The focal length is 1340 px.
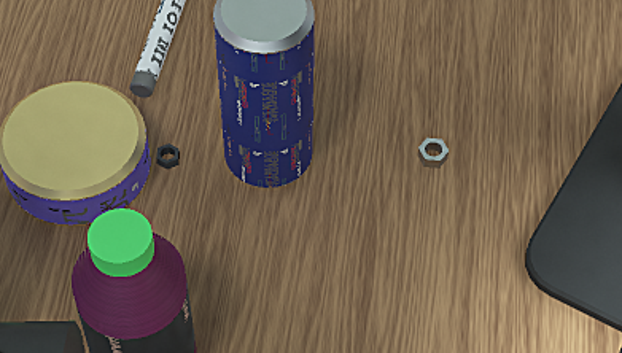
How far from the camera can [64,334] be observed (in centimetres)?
50.6

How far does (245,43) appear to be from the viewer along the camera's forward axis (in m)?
0.693

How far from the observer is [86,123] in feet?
2.574

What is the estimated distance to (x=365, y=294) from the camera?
2.499 feet

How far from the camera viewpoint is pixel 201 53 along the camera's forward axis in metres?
0.860

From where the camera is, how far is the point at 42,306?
75.7cm

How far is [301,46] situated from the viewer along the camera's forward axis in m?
0.702

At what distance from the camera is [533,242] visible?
0.770m

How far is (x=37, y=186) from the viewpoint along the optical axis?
76.0cm
